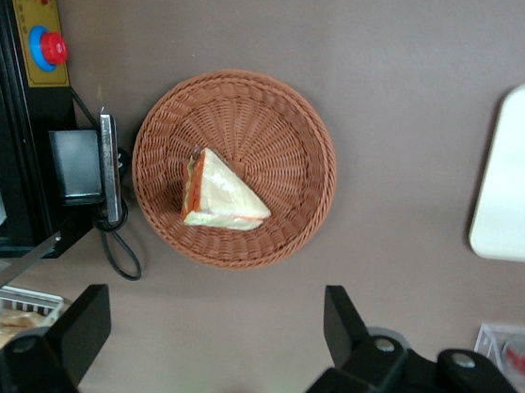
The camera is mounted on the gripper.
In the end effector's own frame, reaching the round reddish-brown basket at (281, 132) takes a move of 6.5 cm to the right, 5.0 cm up and 38.7 cm forward.
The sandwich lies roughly 32.4 cm from the fingertips.
